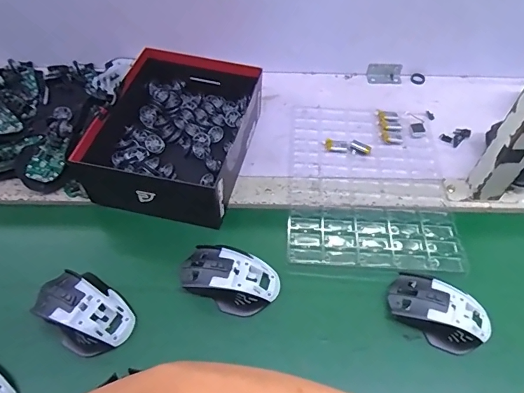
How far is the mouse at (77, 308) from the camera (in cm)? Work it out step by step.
Edges: (51, 279), (116, 348)
Real size ≈ 10.6 cm
Size in pixels = sqrt((116 - 51)^2 + (348 - 279)^2) = 95 px
Focal length ≈ 420 px
Distance from the camera = focal length * real size / size in pixels = 420 * 10.6 / 95 = 46.9 cm
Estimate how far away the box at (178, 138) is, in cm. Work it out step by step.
Edges: (90, 122), (246, 155)
Real size ≈ 22.7 cm
Size in pixels = sqrt((246 - 90)^2 + (155 - 122)^2) = 159 px
Distance from the camera = focal length * real size / size in pixels = 420 * 22.7 / 159 = 60.0 cm
